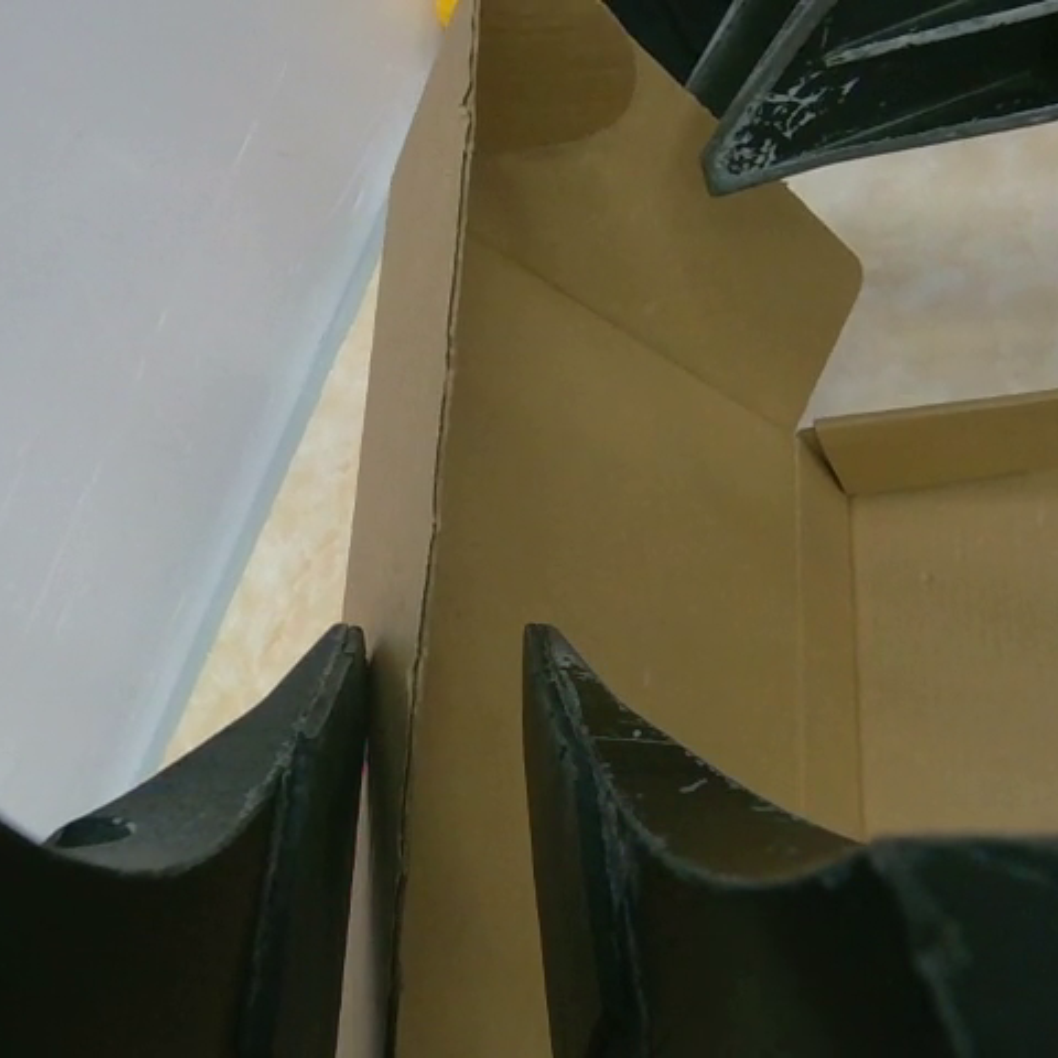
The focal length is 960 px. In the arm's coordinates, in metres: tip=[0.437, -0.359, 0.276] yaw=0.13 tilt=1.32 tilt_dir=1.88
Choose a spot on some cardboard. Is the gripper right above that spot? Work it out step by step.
Cardboard: pixel (981, 616)
Spot straight below the gripper: (443, 652)
Error right in the picture ~ 0.056 m
Error up in the picture ~ 0.060 m
Picture right, in the arm's axes = (cos(yaw), sin(yaw)) = (cos(0.13), sin(0.13)) = (0.992, 0.130)
Picture up, in the arm's axes = (-sin(yaw), cos(yaw)) = (-0.130, 0.992)
Move = error right * picture right + error up * picture up = 0.056 * (0.992, 0.130) + 0.060 * (-0.130, 0.992) = (0.048, 0.067) m
New position = tip + move = (0.437, -0.359) + (0.048, 0.067) = (0.485, -0.292) m
Length of the move = sqrt(0.048**2 + 0.067**2) = 0.082 m
Lined up (within 0.02 m)? 0.082 >= 0.02, so no
